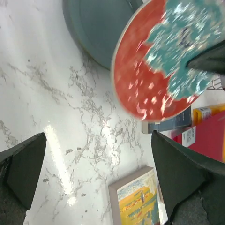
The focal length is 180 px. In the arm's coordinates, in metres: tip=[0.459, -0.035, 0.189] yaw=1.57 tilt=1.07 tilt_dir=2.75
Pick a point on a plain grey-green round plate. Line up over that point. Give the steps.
Plain grey-green round plate: at (92, 28)
Where the gripper would land: (34, 130)
Gap right in the picture ~ 0.109 m
Gap up in the picture ~ 0.204 m
Picture right, in the arm's axes = (cos(yaw), sin(yaw)) = (cos(1.57), sin(1.57)) = (0.001, 1.000)
Picture up, in the arm's axes = (-sin(yaw), cos(yaw)) = (-1.000, 0.001)
Move = gap right * picture right + gap up * picture up = 0.109 * (0.001, 1.000) + 0.204 * (-1.000, 0.001) = (-0.204, 0.109) m
Target = tip + move = (0.459, -0.035) + (-0.204, 0.109) = (0.255, 0.074) m
Length of the move = sqrt((-0.204)**2 + 0.109**2) = 0.231 m
Lined up before moving (within 0.02 m)? 0.231 >= 0.02, so no
